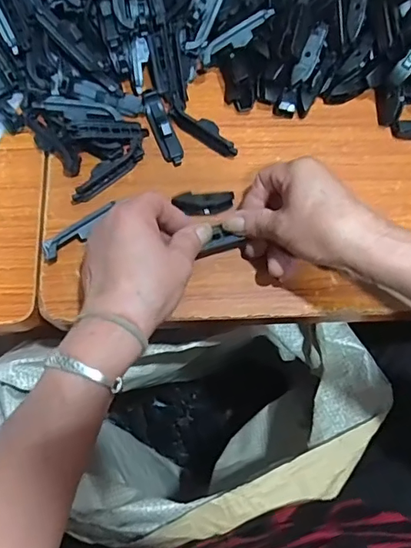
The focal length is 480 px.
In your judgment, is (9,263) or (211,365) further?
(211,365)

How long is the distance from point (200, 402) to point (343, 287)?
19.92 inches

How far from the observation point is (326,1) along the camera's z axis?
0.43m

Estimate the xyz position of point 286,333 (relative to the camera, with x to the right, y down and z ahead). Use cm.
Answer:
(9.3, 6.8, 54.9)

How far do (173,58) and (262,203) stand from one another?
156 mm

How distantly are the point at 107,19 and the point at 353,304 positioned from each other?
312mm

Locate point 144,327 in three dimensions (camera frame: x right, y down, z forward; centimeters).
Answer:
(-3.8, 3.4, 30.2)

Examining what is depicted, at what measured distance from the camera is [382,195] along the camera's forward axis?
0.43 meters

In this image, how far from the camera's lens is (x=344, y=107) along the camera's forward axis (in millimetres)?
455

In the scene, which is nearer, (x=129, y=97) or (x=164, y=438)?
(x=129, y=97)

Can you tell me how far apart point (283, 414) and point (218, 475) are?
106mm

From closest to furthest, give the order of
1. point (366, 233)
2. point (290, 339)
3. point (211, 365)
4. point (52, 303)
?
1. point (366, 233)
2. point (52, 303)
3. point (290, 339)
4. point (211, 365)

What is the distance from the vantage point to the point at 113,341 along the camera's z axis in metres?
0.29

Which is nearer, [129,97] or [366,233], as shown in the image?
[366,233]

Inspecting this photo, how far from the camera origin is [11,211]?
404 millimetres

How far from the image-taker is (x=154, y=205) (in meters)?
0.34

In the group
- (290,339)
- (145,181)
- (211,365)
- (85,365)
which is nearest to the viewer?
(85,365)

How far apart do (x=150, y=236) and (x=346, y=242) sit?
0.13 m

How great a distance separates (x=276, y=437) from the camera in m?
0.58

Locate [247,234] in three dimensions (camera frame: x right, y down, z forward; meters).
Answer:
(0.033, -0.032, 0.380)

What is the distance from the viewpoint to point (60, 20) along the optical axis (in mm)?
391

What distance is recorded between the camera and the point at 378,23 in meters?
0.43

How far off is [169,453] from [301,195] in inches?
24.46
